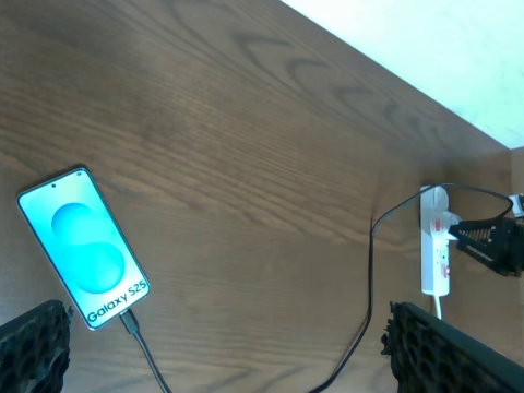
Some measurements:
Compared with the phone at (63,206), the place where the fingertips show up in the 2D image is lower.
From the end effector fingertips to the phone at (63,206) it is 28.6 cm.
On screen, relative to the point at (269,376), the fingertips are higher.
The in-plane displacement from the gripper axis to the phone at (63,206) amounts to 15.5 cm to the left and 8.3 cm down.
